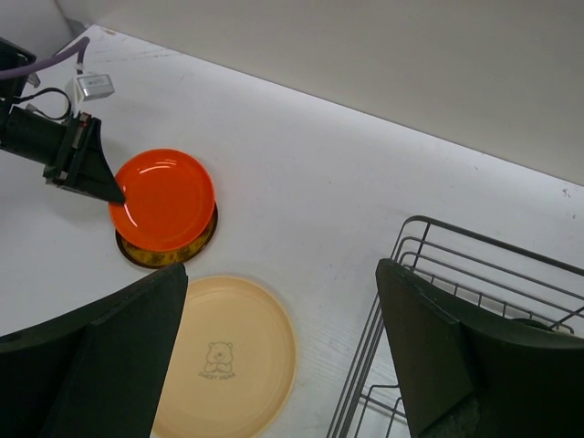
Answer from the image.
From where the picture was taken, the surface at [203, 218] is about fifty-two centimetres away.
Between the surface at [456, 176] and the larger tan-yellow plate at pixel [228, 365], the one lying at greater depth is the surface at [456, 176].
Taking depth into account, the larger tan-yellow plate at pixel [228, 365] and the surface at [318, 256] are eighteen centimetres apart.
